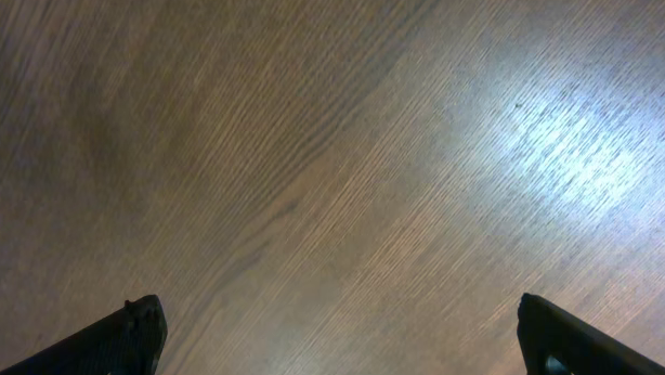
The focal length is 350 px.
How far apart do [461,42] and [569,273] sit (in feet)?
0.653

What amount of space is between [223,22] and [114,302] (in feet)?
0.715

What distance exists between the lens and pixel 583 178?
0.824ft

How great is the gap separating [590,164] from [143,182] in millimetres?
313

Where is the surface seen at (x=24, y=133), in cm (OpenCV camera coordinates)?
(-19.7, -3.4, 22.3)

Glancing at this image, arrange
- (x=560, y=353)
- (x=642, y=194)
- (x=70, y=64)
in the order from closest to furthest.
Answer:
1. (x=560, y=353)
2. (x=70, y=64)
3. (x=642, y=194)

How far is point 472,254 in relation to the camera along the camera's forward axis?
26.5cm

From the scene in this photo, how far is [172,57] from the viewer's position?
214 millimetres

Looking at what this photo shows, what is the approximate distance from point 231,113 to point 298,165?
55 millimetres

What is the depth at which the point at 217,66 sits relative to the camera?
21.7cm

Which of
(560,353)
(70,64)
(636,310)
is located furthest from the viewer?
(636,310)

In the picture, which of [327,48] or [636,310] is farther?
[636,310]

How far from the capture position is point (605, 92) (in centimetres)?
23.3

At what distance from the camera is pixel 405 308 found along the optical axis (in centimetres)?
27.7

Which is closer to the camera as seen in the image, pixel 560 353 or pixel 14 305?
pixel 560 353

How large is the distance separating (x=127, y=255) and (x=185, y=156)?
0.289ft

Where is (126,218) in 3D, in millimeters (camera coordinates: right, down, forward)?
(-144, 22, 244)

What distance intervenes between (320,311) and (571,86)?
0.239 m

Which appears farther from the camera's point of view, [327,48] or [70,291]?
[70,291]

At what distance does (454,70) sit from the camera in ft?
0.736

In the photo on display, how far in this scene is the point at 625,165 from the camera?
25.0cm

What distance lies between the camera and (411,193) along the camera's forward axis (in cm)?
24.8

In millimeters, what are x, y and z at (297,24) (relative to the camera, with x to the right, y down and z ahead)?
(-21, -99, 212)
